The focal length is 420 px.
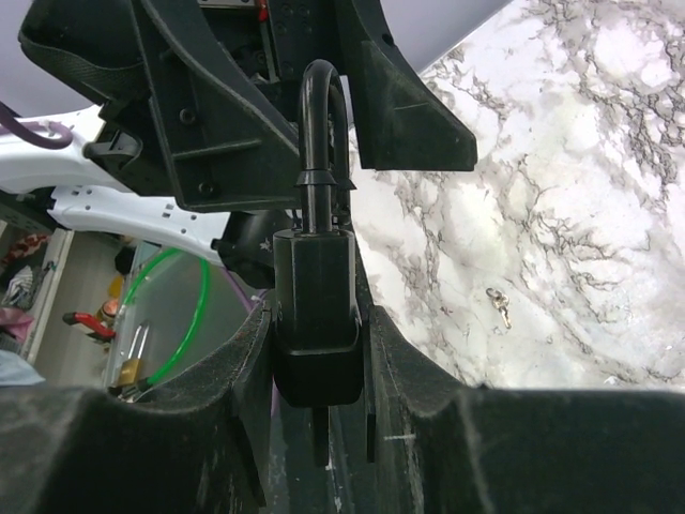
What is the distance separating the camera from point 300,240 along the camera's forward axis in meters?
0.111

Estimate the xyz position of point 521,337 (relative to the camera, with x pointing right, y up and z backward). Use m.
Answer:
(0.153, -0.068, -0.364)

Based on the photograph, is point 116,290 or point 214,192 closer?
point 214,192

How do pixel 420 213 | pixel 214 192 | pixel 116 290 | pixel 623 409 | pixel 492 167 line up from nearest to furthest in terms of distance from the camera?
pixel 623 409 → pixel 214 192 → pixel 492 167 → pixel 420 213 → pixel 116 290

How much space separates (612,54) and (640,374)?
328mm

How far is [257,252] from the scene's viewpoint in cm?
44.7

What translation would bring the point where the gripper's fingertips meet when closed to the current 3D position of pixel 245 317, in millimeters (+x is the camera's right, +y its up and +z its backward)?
(-142, -65, -471)

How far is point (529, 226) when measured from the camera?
40.4 cm

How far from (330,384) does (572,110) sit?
438 mm

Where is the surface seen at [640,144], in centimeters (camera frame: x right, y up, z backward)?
(26.4, 10.4, -37.1)

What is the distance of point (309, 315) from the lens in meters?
0.113

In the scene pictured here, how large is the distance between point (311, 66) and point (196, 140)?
76mm

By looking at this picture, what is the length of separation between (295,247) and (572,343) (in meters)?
0.308

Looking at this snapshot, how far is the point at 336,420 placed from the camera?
1.468 ft

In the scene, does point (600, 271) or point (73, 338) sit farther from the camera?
point (73, 338)

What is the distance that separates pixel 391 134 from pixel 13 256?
109.79 inches

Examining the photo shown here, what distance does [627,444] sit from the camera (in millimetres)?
30

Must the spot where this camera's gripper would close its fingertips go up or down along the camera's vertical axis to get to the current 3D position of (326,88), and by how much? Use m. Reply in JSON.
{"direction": "up", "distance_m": 0.068}

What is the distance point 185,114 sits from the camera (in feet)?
0.560

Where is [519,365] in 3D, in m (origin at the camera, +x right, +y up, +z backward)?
(0.148, -0.090, -0.356)

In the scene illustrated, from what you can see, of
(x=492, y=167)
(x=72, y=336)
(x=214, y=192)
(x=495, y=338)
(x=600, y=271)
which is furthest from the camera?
(x=72, y=336)

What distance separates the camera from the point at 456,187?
482 millimetres

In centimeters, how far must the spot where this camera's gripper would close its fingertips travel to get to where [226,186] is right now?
7.2

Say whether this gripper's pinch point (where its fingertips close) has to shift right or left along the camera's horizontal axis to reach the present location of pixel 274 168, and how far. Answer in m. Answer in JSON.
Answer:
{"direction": "left", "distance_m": 0.020}

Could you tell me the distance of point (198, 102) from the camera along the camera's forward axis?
171 mm

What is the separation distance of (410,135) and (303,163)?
95mm

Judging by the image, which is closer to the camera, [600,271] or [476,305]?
[600,271]
